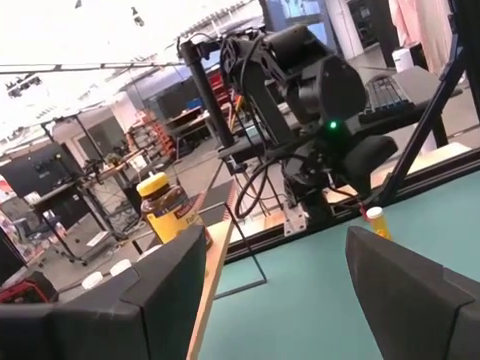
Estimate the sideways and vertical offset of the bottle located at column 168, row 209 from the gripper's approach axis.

Left by 127 mm; down by 141 mm.

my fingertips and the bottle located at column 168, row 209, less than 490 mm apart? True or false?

True.

